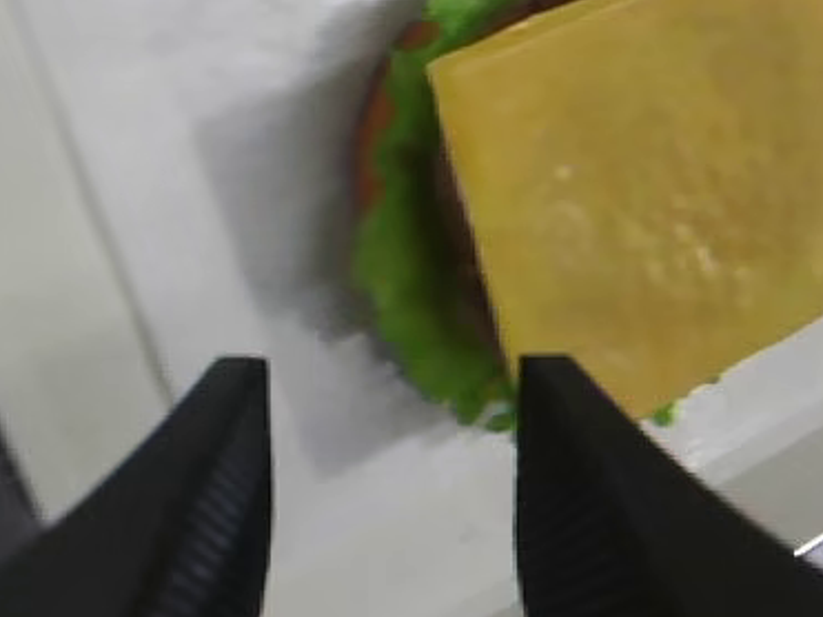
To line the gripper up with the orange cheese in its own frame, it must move 0.5 cm up.
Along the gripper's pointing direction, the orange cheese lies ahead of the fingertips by 8.7 cm.
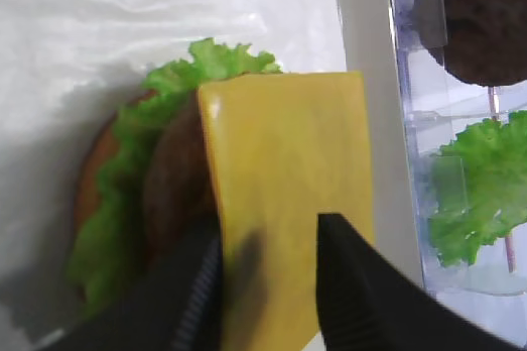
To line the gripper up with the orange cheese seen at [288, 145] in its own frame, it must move 2.0 cm up.
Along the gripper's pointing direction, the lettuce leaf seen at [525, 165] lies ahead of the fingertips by 15.9 cm.
